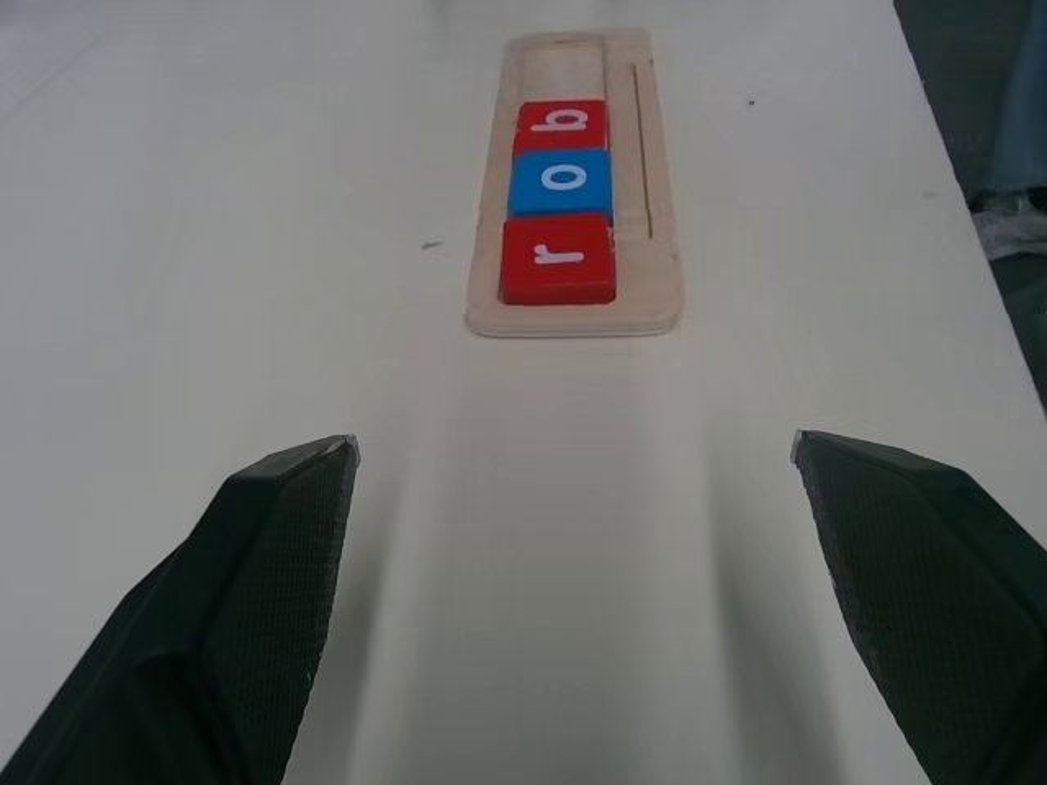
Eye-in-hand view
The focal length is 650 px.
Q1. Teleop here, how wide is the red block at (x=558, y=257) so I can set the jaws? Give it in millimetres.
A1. Width-wise, the red block at (x=558, y=257) comes in at 29 mm.

